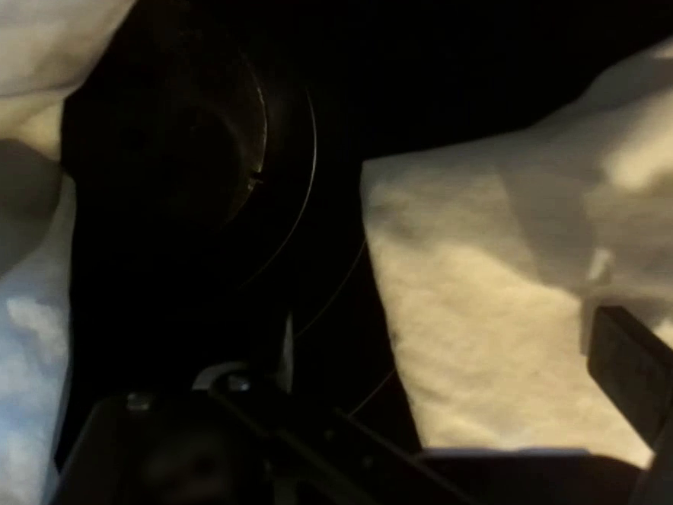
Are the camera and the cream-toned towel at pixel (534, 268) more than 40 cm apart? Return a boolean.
False
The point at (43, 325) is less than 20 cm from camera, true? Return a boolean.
True
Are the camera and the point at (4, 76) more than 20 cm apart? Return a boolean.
False
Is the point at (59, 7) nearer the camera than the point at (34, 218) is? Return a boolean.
True
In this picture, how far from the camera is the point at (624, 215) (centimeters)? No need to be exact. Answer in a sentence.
I'd say 15 cm.
